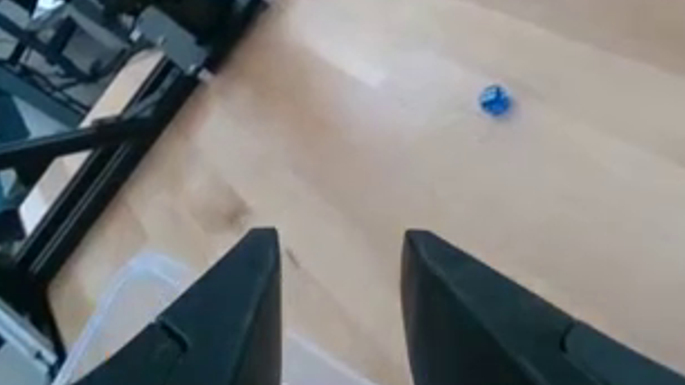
So how much further back is the surface at x=10, y=54 than the surface at x=536, y=216, then? No need to be exact.
266 cm

Quick one: the surface at x=480, y=310 nearer the lens than the surface at x=383, y=200?
yes

Find the real distance, not the image one, between the surface at x=184, y=79 and the surface at x=57, y=289. No need to be exact.
27 cm

which of the surface at x=57, y=289 and the surface at x=657, y=133 does the camera see from farther away
the surface at x=57, y=289

So how far is the surface at x=10, y=54 from the surface at x=536, y=216? No need to be exact.
317 cm

What's the camera's distance to the surface at x=184, y=79? No need to be exact.
77 cm

In three-dimensional space, how far apart are the surface at x=480, y=310 and the surface at x=383, y=200? No need to be exact.
45 cm

